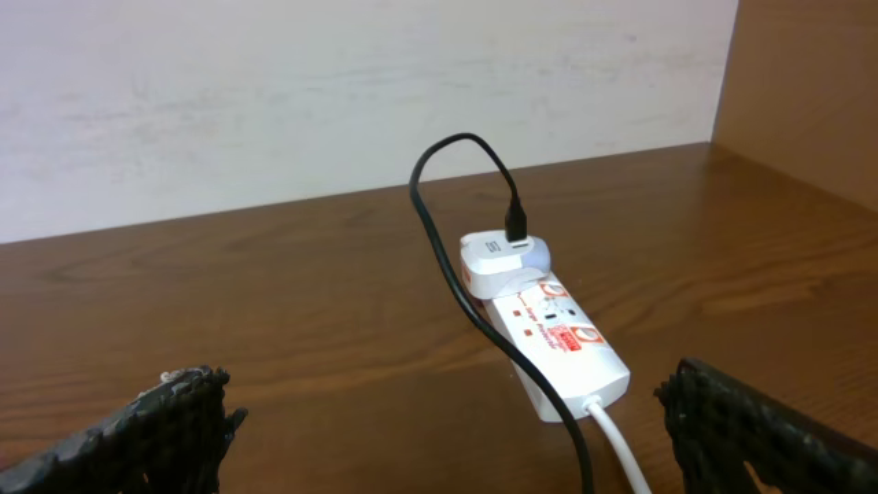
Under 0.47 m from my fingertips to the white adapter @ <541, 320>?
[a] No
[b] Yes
b
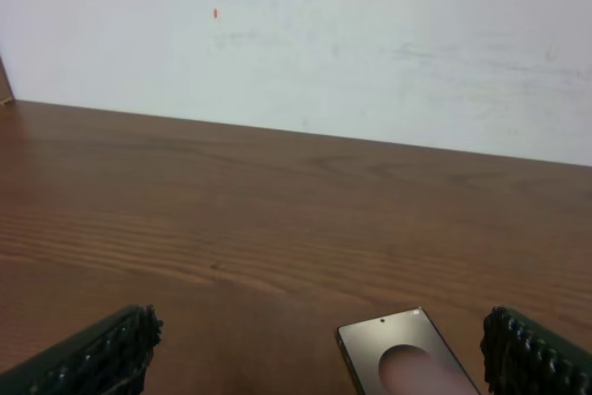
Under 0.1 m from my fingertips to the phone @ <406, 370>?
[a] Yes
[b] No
b
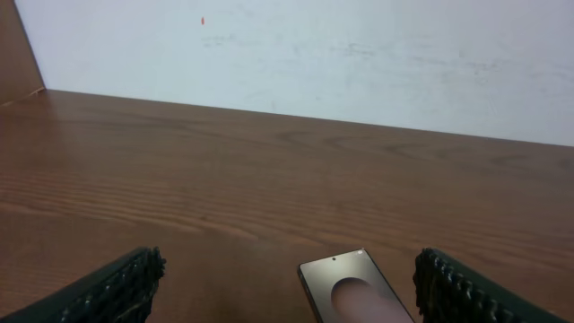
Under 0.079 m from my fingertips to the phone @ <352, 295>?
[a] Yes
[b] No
b
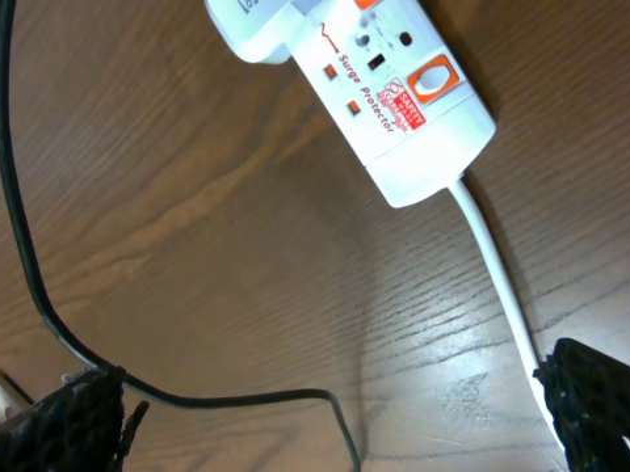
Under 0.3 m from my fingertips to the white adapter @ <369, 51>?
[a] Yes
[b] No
a
